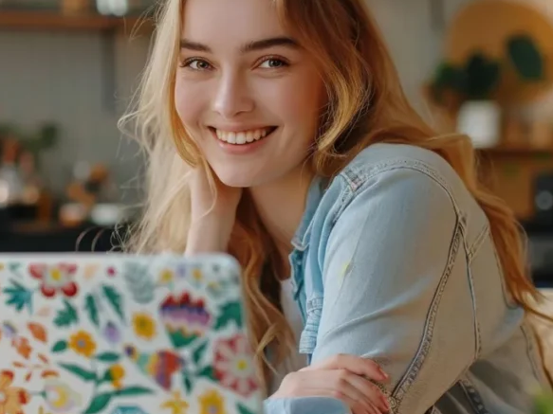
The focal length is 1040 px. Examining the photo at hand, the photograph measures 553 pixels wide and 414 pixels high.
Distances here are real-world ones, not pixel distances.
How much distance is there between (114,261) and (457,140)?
86 centimetres

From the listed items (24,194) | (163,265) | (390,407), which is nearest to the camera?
(163,265)

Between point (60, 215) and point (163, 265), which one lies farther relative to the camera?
point (60, 215)

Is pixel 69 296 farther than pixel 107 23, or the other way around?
pixel 107 23

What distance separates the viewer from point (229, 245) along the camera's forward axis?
4.73 feet

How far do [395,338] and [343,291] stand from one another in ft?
0.22

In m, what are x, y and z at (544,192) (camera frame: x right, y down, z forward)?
(1.10, -0.06, 4.32)

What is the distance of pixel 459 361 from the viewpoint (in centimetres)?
108

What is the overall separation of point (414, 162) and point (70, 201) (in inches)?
127

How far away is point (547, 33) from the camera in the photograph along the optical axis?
467cm

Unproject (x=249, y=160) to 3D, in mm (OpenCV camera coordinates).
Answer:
(-33, -58, 1301)

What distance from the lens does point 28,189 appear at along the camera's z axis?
3955mm

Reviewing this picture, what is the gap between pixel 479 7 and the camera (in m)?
4.61

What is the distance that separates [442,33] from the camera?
459 centimetres

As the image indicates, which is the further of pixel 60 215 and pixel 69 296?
pixel 60 215

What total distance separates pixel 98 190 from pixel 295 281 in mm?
2944

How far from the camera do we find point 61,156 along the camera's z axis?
4263mm

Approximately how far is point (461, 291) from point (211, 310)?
1.98 ft

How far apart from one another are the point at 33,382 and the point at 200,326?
0.12 meters

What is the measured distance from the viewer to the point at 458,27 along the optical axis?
4582 mm

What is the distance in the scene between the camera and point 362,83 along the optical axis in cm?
133

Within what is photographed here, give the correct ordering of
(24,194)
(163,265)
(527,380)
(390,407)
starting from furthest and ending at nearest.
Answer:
1. (24,194)
2. (527,380)
3. (390,407)
4. (163,265)

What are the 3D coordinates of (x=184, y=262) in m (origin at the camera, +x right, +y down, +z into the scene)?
(-0.05, 0.03, 0.52)
